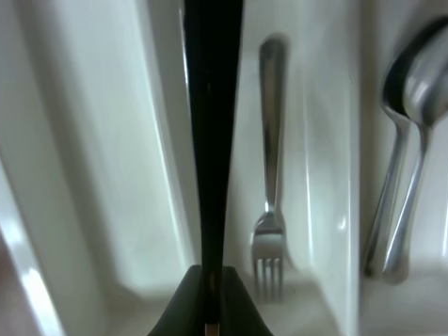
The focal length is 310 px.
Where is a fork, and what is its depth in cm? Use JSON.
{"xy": [265, 245], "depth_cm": 23.8}
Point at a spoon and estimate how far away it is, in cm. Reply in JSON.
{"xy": [445, 72], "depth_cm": 17.7}
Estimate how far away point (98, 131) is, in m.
0.22
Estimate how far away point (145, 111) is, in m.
0.21
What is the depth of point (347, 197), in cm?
22.5
